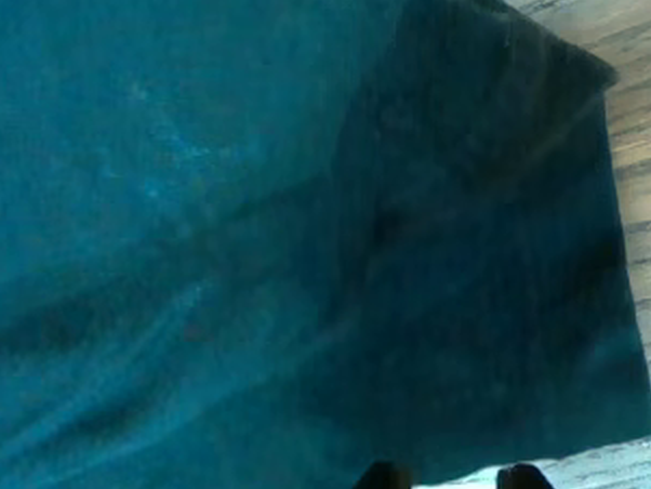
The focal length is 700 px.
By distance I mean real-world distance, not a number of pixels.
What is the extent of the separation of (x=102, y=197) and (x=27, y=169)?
16 millimetres

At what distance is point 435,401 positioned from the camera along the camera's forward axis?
14.9 cm

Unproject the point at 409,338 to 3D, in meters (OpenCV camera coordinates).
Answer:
(0.018, 0.020, 0.146)

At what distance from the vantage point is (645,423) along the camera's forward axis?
0.14 meters

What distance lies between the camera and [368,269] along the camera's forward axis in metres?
0.14

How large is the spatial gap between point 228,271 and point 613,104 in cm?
8.3

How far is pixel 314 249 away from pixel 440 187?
2.9 centimetres

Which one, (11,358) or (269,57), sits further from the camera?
(11,358)

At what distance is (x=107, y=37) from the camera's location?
0.462ft

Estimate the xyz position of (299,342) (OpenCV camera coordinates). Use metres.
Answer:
(-0.005, 0.021, 0.151)

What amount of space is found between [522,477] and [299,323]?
0.07 meters

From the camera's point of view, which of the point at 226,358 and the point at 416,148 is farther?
the point at 226,358

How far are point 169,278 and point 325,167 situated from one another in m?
0.04

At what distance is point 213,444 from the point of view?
0.16m

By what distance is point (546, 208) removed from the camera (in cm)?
13.2

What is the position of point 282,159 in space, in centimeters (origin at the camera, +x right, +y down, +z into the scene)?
(-0.8, -1.7, 14.1)

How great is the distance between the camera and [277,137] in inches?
5.49

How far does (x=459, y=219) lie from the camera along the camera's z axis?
13.6 cm

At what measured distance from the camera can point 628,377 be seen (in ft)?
0.46

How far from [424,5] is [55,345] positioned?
0.348ft

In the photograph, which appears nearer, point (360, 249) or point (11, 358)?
point (360, 249)
